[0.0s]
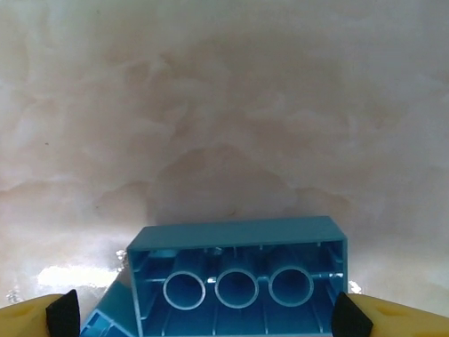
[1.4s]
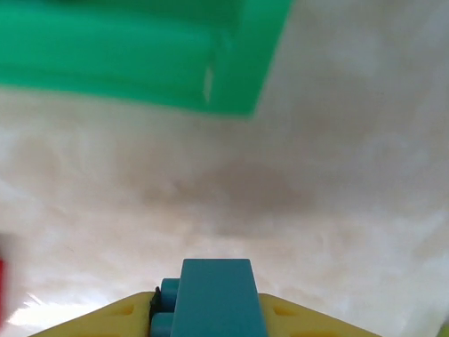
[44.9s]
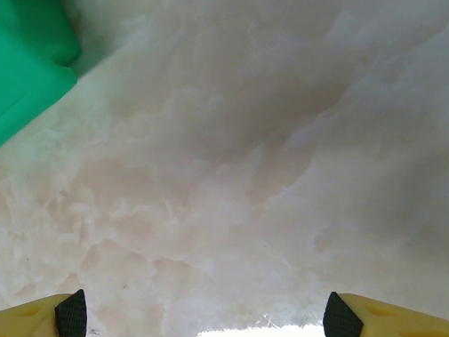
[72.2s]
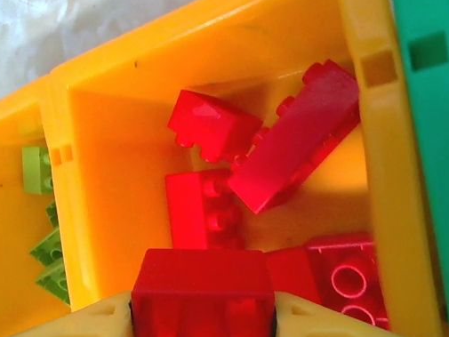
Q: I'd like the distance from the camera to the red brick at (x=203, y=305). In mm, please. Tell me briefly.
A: 76 millimeters or so.
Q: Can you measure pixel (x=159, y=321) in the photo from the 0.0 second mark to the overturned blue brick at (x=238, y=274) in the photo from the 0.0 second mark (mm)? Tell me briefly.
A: My estimate is 29 millimeters.
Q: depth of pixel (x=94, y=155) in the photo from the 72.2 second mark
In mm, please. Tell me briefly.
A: Its depth is about 139 millimeters.
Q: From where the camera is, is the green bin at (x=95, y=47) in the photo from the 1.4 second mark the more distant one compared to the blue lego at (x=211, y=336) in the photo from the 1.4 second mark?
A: Yes.
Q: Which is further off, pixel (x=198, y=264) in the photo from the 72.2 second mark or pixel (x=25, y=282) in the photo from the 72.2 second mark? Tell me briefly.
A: Farther: pixel (x=25, y=282) in the photo from the 72.2 second mark
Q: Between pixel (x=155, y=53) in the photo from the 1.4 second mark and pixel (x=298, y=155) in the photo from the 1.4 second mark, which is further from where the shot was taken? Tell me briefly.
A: That's pixel (x=298, y=155) in the photo from the 1.4 second mark.
